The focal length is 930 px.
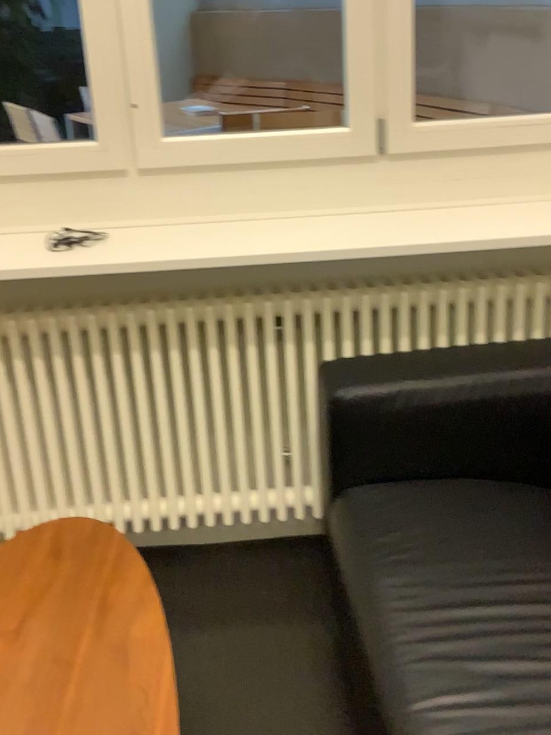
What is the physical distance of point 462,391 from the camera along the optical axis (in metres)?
1.94

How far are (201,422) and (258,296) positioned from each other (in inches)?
14.0

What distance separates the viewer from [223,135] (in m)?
2.26

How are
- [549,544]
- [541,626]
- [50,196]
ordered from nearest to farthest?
[541,626] → [549,544] → [50,196]

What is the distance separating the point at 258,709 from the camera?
2017 mm

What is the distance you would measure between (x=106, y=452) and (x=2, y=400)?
281 mm

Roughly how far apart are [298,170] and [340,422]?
68cm

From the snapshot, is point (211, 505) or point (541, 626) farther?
point (211, 505)

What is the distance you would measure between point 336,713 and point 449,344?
0.85m

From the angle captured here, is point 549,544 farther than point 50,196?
No

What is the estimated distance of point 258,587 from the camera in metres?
2.41

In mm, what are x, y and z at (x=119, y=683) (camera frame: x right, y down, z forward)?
(-248, 501, 1524)

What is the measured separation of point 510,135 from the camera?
2220 mm

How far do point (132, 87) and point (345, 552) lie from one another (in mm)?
1176

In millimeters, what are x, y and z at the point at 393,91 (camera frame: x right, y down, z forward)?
(284, -663, 2189)

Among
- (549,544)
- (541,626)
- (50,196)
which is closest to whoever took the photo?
(541,626)

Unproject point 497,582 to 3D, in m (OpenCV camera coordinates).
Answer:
(0.39, 0.38, 1.67)

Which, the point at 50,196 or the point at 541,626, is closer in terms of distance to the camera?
the point at 541,626

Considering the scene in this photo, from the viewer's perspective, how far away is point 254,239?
2096 millimetres

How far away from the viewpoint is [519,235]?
2018mm

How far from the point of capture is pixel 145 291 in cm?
215

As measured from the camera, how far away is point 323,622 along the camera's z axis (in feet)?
7.45

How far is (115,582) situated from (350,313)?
83 centimetres
